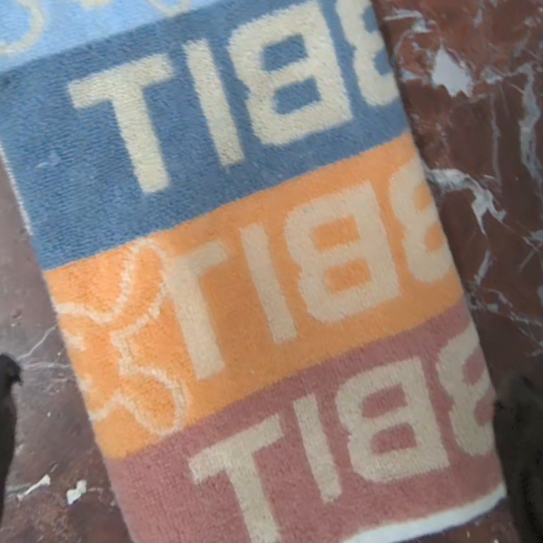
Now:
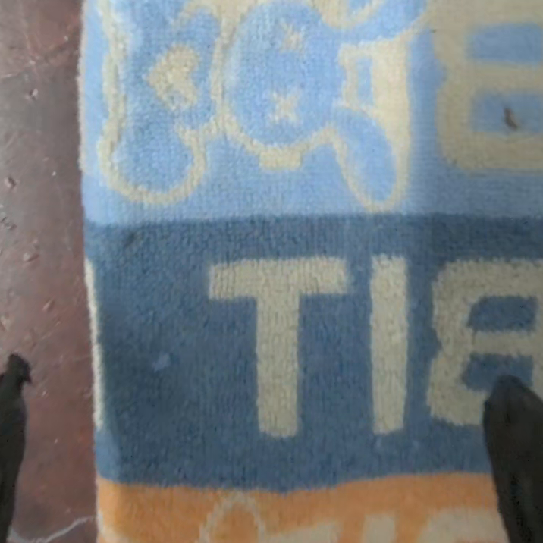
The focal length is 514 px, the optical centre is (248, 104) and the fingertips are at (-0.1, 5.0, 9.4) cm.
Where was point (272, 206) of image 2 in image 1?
[100, 31]
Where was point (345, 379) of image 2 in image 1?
[191, 135]
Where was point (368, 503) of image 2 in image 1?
[238, 219]
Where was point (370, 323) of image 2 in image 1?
[195, 90]
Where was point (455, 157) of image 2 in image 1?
out of view
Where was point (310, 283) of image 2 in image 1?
[144, 76]
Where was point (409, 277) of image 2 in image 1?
[211, 49]
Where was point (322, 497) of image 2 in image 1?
[202, 223]
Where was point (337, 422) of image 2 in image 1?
[195, 167]
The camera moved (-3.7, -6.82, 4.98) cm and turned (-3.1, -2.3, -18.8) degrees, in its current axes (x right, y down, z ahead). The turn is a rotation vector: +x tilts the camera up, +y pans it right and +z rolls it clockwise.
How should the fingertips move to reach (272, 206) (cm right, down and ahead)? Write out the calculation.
Same point in image 1: (100, 31)
Lens distortion: small
With the camera's turn undone = (100, 31) rotated by (3.1, 2.3, 18.8) degrees = (156, -37)
Disparity in y = -37 − 206 = -243 px
Pixels from centre = -37 − 104 = -141 px
Depth = (focal length × move down − pixels from centre × move ahead) ÷ disparity = (514 × (-6.82) − (-141) × 4.98) ÷ (-243) = (-3505.48 − (-702.18)) ÷ (-243) = -2803.3 ÷ (-243) = 11.5 cm
Right of the camera = (x − centre x) × depth ÷ focal length = (272 − 248) × 11.5 ÷ 514 = 0.5 cm
Down from the camera = (y − centre y) × depth ÷ focal length = (206 − 104) × 11.5 ÷ 514 = 2.3 cm
From the fingertips = (right, down, depth) − fingertips = (0.5, 2.3, 11.5) − (-0.1, 5.0, 9.4) = (0.6, -2.7, 2.1) cm
Between the fingers? no
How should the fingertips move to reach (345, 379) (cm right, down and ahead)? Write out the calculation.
Same point in image 1: (191, 135)
Lens distortion: small
With the camera's turn undone = (191, 135) rotated by (3.1, 2.3, 18.8) degrees = (209, 91)
Disparity in y = 91 − 379 = -288 px
Pixels from centre = 91 − 104 = -13 px
Depth = (focal length × move down − pixels from centre × move ahead) ÷ disparity = (514 × (-6.82) − (-13) × 4.98) ÷ (-288) = (-3505.48 − (-64.74)) ÷ (-288) = -3440.74 ÷ (-288) = 11.9 cm
Right of the camera ≈ 2.3 cm
Down from the camera ≈ 6.0 cm
From the fingertips = (right, down, depth) − fingertips = (2.3, 6.0, 11.9) − (-0.1, 5.0, 9.4) = (2.4, 1.0, 2.5) cm
Between the fingers? no
